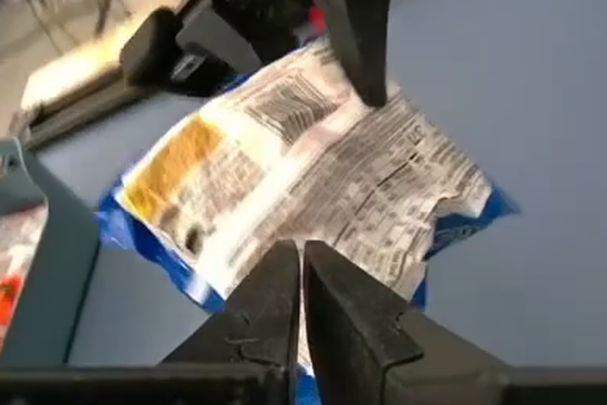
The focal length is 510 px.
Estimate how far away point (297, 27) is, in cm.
26.2
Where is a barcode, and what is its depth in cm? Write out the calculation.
Pixel: (292, 107)
Opposite edges: (275, 88), (306, 128)
Span in the image = √((306 - 275)² + (128 - 88)²) = 51 px
Physical span ≈ 1.9 cm
Depth = focal length × physical span / span in the image = 510 × 1.9 / 51 = 19.0 cm
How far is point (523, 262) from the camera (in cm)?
29.4
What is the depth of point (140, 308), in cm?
43.0
